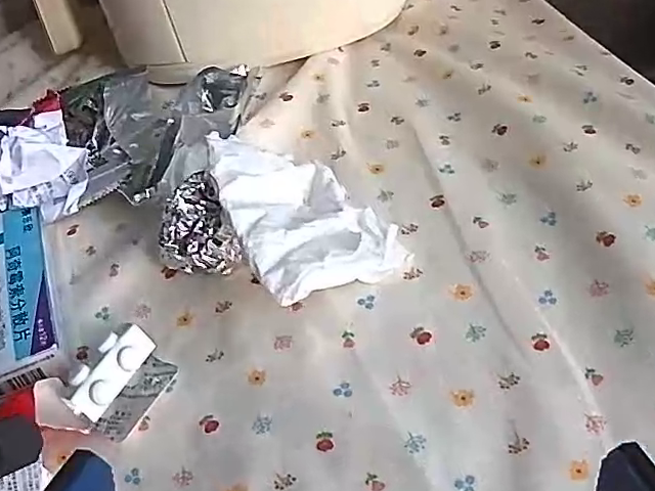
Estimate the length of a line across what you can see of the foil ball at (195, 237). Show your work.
Physical size ≈ 4.2 cm
Edge pixels: (177, 185), (208, 273)
Size in the image = √((208 − 177)² + (273 − 185)²) = 93 px
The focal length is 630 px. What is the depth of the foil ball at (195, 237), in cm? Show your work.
Distance = focal length × physical size ÷ size in the image = 630 × 4.2 ÷ 93 = 28.5 cm
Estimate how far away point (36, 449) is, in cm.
20.5
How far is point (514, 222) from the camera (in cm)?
27.3
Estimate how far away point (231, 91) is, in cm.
28.9
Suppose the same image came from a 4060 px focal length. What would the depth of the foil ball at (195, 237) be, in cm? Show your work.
Distance = focal length × physical size ÷ size in the image = 4060 × 4.2 ÷ 93 = 183.4 cm
